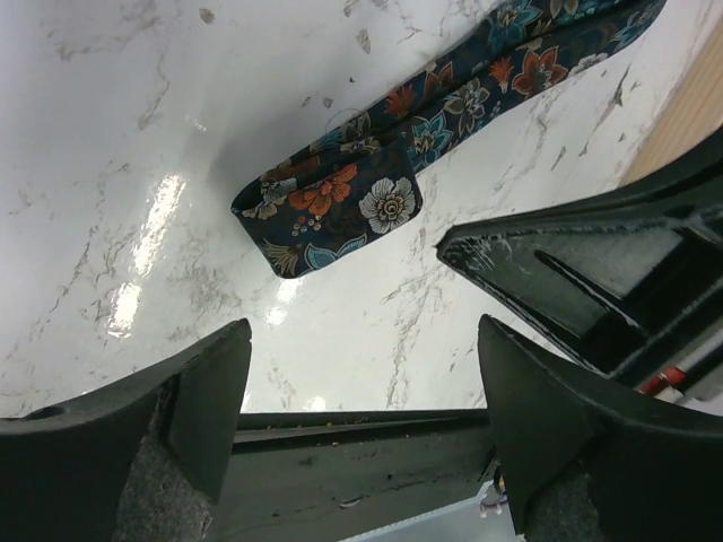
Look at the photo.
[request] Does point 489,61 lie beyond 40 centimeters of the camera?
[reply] No.
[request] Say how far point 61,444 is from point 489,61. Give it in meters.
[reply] My estimate is 0.271 meters.
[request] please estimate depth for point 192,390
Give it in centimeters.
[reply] It's 9.8 centimeters away.
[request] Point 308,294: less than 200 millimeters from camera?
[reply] No.
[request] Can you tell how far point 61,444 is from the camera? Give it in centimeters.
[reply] 5.6 centimeters.
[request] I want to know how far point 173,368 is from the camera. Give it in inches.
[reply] 3.9 inches.
